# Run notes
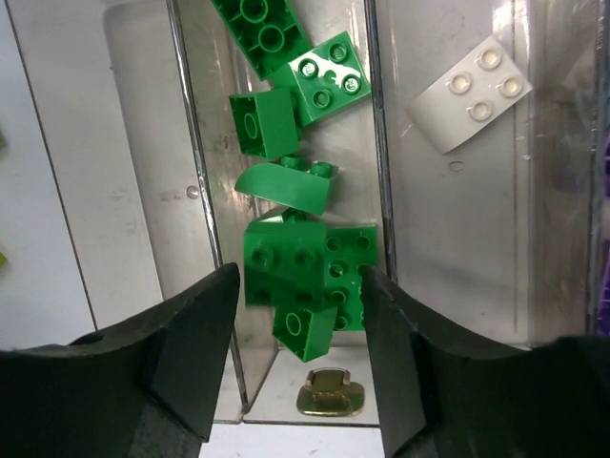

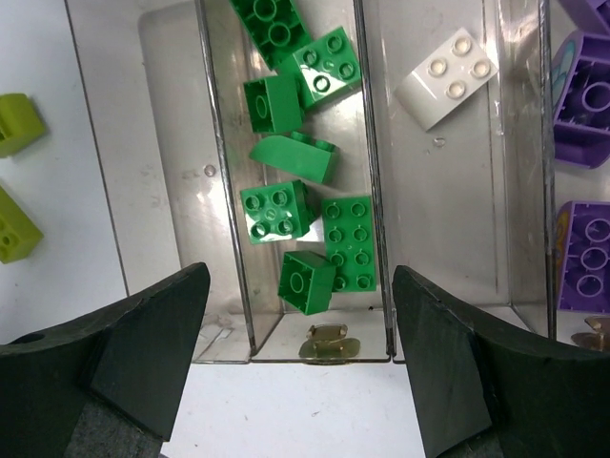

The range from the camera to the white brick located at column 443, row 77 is 21 cm.
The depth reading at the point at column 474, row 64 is 20 cm.
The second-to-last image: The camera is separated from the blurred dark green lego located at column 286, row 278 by 16 cm.
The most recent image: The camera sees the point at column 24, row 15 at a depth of 27 cm.
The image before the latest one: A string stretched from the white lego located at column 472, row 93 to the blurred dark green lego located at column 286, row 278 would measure 12 cm.
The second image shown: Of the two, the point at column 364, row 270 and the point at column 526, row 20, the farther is the point at column 364, row 270.
